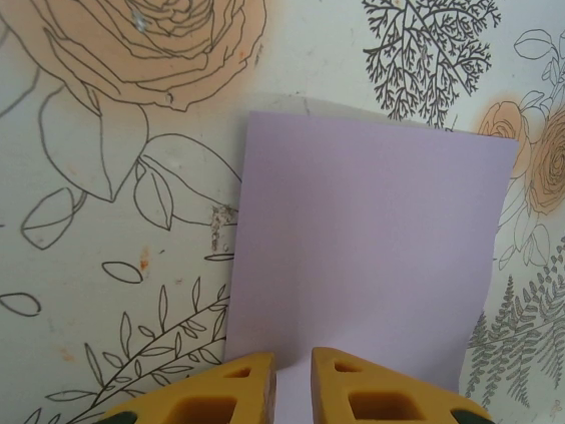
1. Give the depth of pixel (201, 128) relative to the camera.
roughly 7.0 cm
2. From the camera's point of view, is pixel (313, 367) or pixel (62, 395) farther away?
pixel (313, 367)
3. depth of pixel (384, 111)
roughly 9.2 cm
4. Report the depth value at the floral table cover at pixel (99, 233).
roughly 6.5 cm
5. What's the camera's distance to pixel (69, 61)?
roughly 5.7 cm
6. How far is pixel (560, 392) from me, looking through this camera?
roughly 21.6 cm
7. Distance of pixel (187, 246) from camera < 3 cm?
no
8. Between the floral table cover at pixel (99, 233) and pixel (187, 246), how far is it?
roughly 1.6 cm
